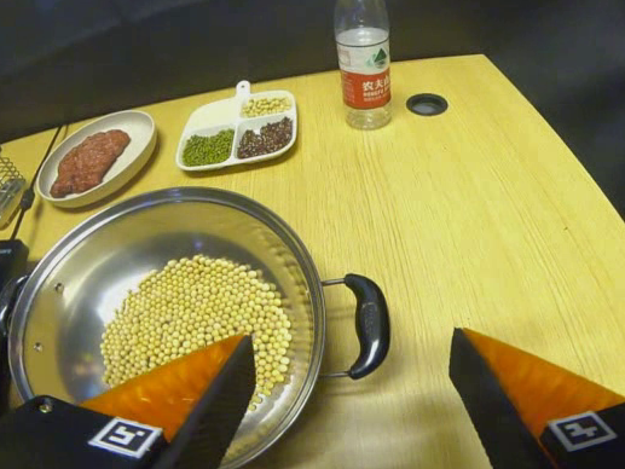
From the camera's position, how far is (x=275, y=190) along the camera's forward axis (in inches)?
16.36

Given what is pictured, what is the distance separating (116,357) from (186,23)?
513mm

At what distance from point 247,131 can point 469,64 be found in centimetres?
36.7

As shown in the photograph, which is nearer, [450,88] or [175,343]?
[175,343]

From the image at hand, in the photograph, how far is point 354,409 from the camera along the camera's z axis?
255mm

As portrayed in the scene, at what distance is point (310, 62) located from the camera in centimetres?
54.7

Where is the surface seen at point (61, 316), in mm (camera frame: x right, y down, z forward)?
(-239, 97, 305)

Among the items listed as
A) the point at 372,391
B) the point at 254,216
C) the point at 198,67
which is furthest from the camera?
the point at 198,67

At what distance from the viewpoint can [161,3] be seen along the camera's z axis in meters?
0.447

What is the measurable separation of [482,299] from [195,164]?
360 mm

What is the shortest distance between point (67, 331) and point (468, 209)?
0.406 metres

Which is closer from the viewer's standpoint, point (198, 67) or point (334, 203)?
point (334, 203)

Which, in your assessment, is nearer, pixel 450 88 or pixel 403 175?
pixel 403 175

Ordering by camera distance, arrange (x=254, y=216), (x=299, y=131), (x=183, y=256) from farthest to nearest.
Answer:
(x=299, y=131) → (x=183, y=256) → (x=254, y=216)

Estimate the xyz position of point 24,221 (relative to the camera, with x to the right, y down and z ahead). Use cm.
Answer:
(-43.7, -0.1, 46.9)

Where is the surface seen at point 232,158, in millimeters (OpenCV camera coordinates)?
(-94, -97, 436)

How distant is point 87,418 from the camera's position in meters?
0.078

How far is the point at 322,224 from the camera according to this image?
372 mm

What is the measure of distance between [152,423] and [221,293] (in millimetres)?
254

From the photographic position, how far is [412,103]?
471 millimetres

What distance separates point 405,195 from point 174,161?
1.002 feet

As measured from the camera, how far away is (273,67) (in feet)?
1.819

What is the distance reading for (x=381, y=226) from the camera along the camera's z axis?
0.358 meters
